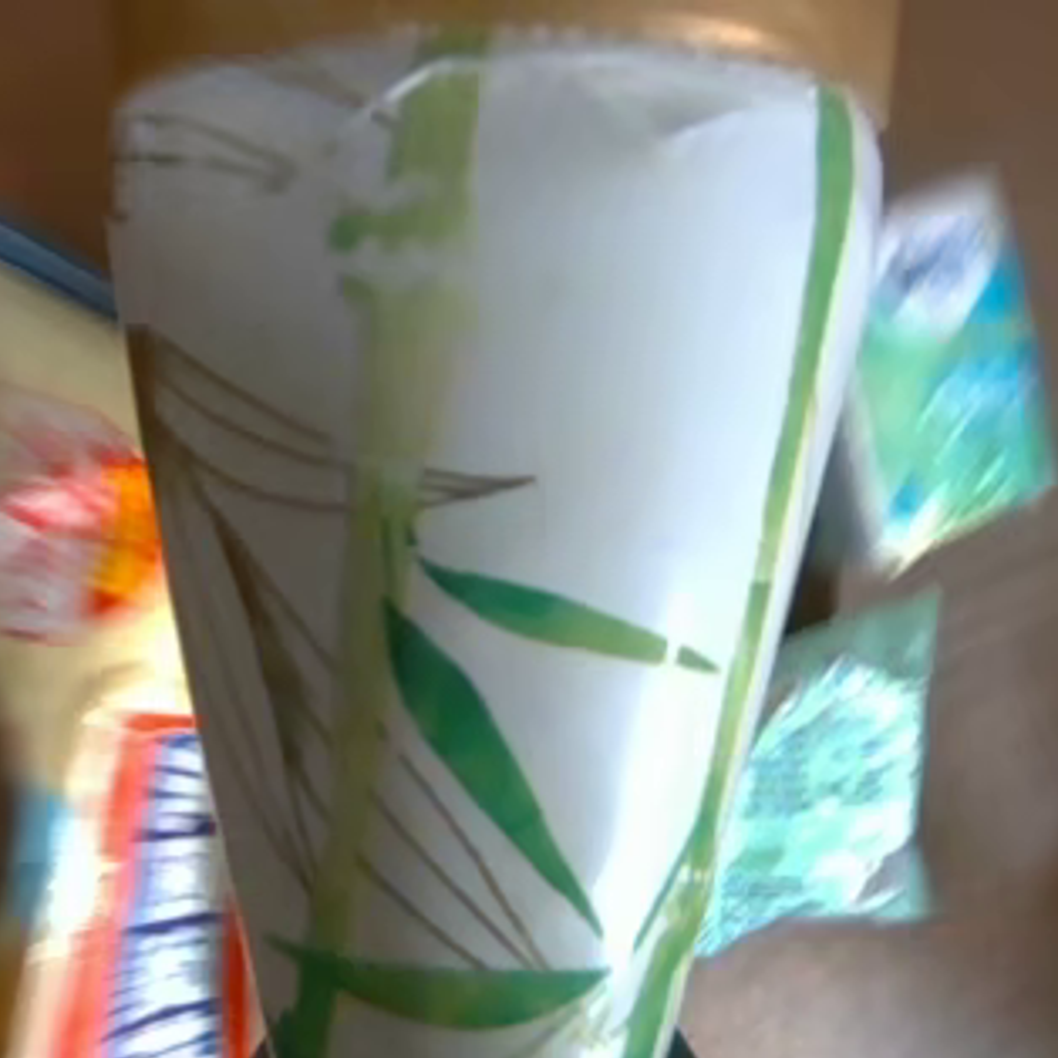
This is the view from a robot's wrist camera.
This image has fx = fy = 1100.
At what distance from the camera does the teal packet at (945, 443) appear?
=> Around 24.5cm.
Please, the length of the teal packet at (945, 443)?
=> Around 7.5cm.
